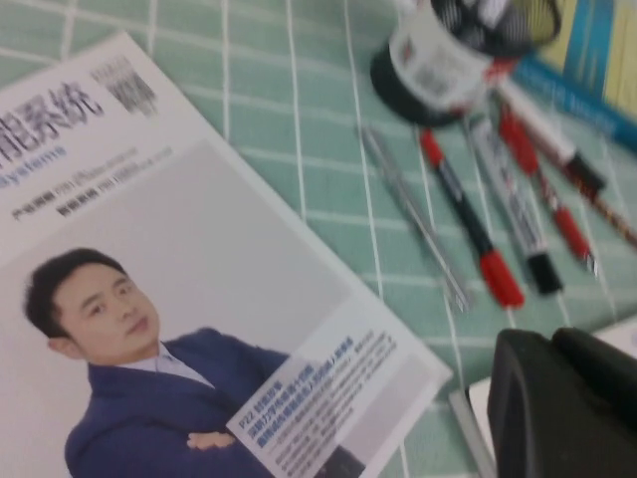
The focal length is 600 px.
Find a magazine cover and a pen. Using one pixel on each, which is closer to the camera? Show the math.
Magazine cover: pixel (186, 336), depth ≈ 30.4 cm
Pen: pixel (499, 278), depth ≈ 39.4 cm
Depths: 30.4 < 39.4
Answer: magazine cover
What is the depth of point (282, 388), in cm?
31.3
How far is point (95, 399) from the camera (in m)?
0.278
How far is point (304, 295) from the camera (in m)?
0.339
